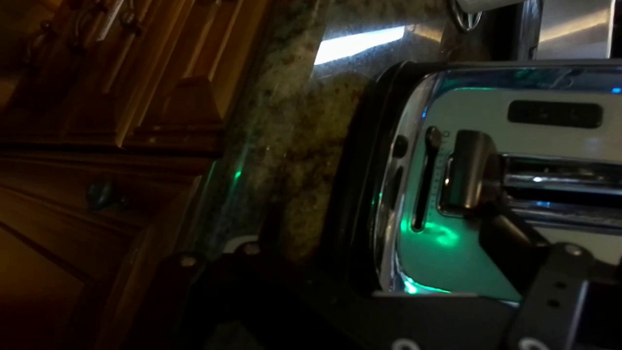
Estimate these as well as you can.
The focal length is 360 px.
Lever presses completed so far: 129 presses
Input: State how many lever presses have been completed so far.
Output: 129 presses
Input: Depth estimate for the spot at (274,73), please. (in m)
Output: 0.187 metres
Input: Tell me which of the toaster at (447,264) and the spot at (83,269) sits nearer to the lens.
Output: the toaster at (447,264)
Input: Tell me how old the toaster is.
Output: I can't tell the toaster's age from this photo.
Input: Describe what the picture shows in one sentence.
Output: A black gripper reaches over a shiny toaster on a speckled stone countertop beside wooden cabinets, with green light reflecting off the surfaces.
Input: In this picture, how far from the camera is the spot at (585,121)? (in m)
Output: 0.157 metres
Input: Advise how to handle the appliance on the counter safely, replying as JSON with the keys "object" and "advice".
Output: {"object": "toaster", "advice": "Move the lever gently along its track, and keep the gripper out of the slots and off metal that may be hot."}
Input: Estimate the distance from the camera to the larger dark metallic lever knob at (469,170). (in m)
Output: 0.157 metres
